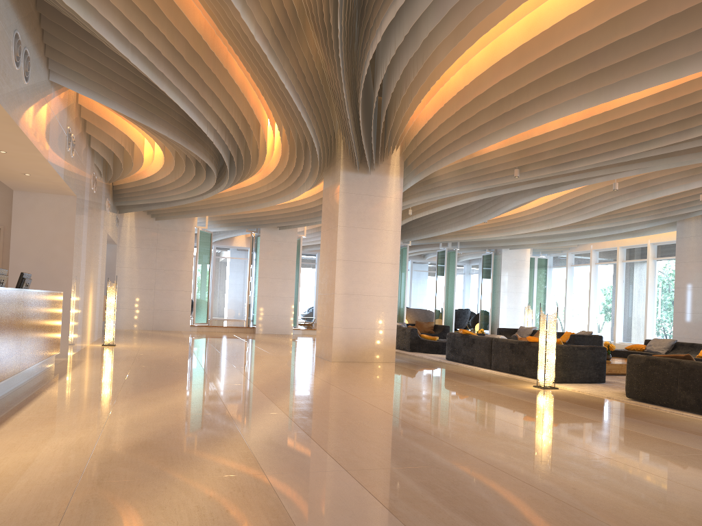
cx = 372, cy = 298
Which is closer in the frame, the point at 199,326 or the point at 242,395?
the point at 242,395

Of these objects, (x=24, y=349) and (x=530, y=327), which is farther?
(x=530, y=327)

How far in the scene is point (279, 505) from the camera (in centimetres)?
306

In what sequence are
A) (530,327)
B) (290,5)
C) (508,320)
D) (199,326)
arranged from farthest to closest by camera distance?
(508,320) > (199,326) > (530,327) > (290,5)

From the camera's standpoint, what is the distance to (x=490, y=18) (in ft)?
20.4

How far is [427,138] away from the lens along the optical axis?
1026cm

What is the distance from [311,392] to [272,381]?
1036mm

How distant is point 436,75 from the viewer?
7.71m

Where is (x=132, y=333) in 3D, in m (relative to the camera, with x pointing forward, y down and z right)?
(17.29, 1.00, -6.81)

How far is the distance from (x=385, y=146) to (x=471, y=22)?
464cm

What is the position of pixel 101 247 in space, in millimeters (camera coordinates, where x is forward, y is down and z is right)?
(13910, -1156, -6199)

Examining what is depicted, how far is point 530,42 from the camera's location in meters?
6.79

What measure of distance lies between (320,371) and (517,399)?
331 cm

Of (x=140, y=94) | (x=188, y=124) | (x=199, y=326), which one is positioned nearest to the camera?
(x=140, y=94)

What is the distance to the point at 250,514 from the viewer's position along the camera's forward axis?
2.91 meters

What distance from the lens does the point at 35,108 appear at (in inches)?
255

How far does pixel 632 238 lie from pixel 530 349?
12.5 m

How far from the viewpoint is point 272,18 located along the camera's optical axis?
19.1 ft

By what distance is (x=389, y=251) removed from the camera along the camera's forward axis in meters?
11.5

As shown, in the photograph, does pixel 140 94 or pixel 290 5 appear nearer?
pixel 290 5

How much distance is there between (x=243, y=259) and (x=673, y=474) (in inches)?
987

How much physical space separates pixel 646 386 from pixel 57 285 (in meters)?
8.73

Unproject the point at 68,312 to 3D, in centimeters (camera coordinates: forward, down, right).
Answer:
(973, 23, -486)
